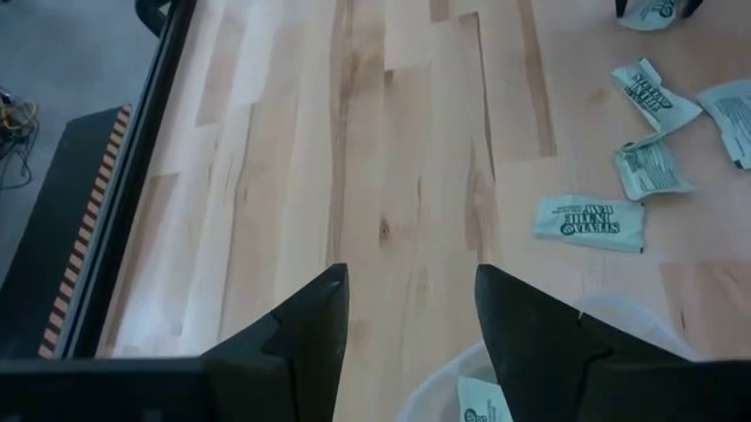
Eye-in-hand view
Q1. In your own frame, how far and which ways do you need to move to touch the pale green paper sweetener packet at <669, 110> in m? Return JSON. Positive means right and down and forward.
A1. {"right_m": 0.179, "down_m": -0.036, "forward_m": 0.158}

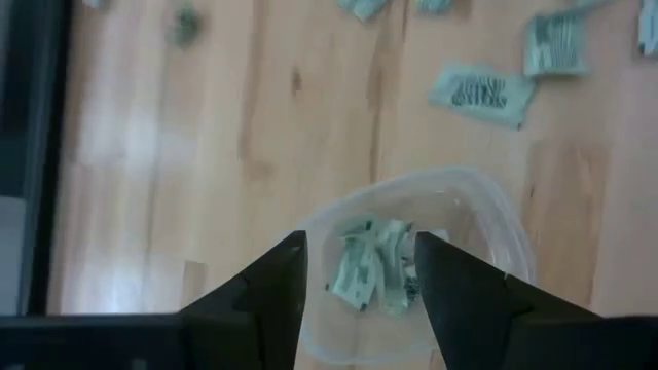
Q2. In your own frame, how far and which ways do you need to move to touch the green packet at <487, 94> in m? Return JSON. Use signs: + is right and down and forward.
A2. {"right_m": 0.091, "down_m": -0.040, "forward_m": 0.127}

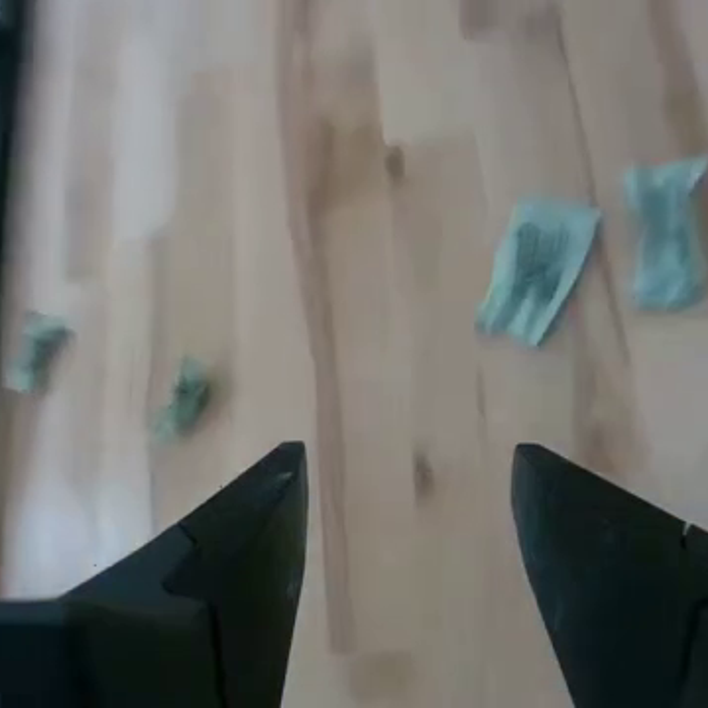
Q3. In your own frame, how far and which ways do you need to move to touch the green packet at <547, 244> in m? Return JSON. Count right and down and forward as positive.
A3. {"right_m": 0.066, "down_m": -0.013, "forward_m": 0.156}

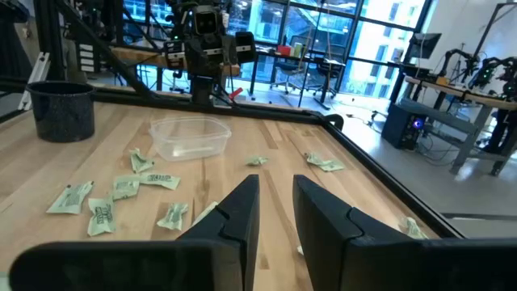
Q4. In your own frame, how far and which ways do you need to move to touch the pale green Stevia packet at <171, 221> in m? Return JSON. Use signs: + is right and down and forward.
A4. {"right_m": -0.113, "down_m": 0.141, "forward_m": 0.164}

